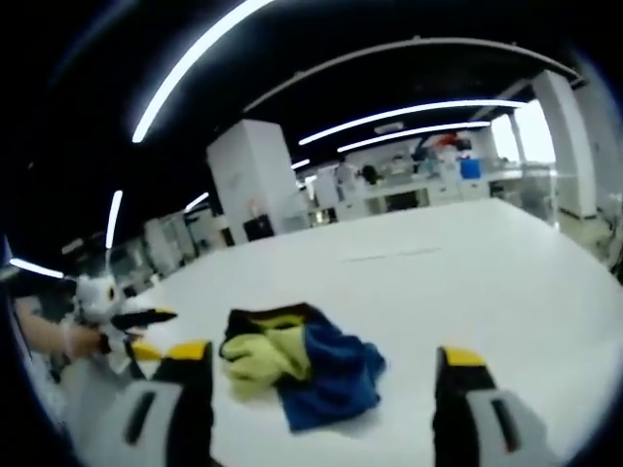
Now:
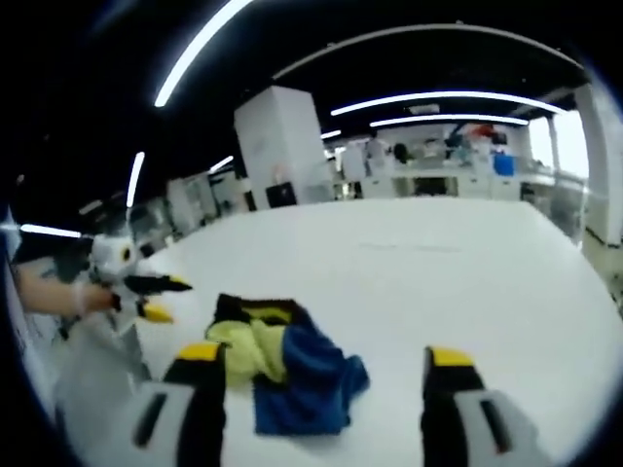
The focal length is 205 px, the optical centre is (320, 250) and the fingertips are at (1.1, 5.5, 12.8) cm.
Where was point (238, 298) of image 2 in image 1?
[248, 311]
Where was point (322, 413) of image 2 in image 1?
[353, 395]
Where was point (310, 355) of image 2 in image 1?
[331, 346]
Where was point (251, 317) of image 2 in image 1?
[264, 328]
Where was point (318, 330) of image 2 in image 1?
[334, 324]
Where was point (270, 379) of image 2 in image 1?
[295, 378]
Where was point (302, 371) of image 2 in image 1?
[326, 361]
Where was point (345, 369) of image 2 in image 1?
[365, 352]
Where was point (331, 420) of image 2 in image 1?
[362, 399]
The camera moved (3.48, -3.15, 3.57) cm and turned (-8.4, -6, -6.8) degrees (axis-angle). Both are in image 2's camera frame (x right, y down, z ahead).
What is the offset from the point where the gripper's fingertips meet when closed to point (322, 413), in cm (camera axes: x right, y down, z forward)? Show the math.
Match in image 1: (353, 395)
Lens distortion: too large to triangulate
Estimated depth ≈ 14.9 cm
Right of the camera ≈ 0.2 cm
Down from the camera ≈ 15.5 cm
From the fingertips = (right, down, depth) - fingertips = (0.2, 15.5, 14.9) - (1.1, 5.5, 12.8) = (-0.9, 10.0, 2.1) cm
Would closing now pinch that exact spot? no
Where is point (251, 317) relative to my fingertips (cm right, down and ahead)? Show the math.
Match in image 1: (264, 328)
Lens distortion: small
With the camera's turn undone = (264, 328) rotated by (8.4, 6, 6.8) degrees = (282, 288)
Disparity in x = 282 - 251 = 31 px
Pixels from centre = 282 - 320 = -38 px
Depth = (focal length × move right - pixels from centre × move ahead) / disparity = (205 × 3.48 - (-38) × 3.57) / 31 = (713.4 - (-135.66)) / 31 = 849.06 / 31 = 27.4 cm
Right of the camera ≈ -10.0 cm
Down from the camera ≈ 9.7 cm
From the fingertips = (right, down, depth) - fingertips = (-10.0, 9.7, 27.4) - (1.1, 5.5, 12.8) = (-11.1, 4.2, 14.6) cm
Would closing now pinch that exact spot? no
